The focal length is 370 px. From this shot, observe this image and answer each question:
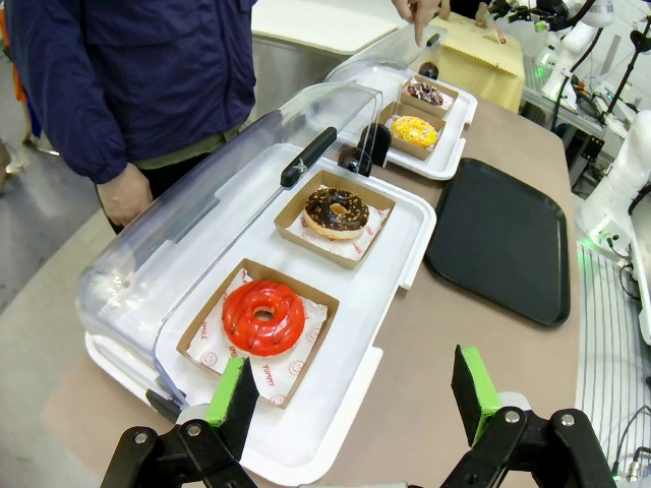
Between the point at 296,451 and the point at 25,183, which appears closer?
the point at 296,451

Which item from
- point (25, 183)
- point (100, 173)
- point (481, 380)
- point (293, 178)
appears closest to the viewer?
point (481, 380)

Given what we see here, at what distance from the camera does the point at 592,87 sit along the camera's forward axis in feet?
6.39

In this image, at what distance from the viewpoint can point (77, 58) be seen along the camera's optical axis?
0.38 m

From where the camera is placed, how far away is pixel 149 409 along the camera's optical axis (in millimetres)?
342

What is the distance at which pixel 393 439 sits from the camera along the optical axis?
1.170ft

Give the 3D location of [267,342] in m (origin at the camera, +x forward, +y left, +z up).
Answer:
(0.378, 0.062, -0.098)

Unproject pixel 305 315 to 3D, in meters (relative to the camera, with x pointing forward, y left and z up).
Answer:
(0.432, 0.023, -0.078)

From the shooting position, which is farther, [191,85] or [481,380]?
[191,85]

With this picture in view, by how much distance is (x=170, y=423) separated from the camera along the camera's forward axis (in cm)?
33.6

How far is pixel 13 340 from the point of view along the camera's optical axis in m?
1.17

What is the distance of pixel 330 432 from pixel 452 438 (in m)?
0.14

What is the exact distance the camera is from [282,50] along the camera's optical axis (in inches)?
48.53

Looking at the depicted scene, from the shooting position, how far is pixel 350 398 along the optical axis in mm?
361

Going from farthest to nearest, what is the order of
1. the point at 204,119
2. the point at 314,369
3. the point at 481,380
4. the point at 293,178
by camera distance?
the point at 204,119, the point at 314,369, the point at 293,178, the point at 481,380

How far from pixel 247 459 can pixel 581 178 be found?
104.12 inches

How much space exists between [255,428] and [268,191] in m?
0.35

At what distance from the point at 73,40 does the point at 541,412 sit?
0.80 meters

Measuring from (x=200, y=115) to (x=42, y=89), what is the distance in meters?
0.28

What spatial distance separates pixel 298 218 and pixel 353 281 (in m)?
0.12

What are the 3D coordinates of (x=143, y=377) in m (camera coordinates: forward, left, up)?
(0.334, 0.188, -0.133)

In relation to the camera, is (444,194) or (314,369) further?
(444,194)

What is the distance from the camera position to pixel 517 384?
0.41 m
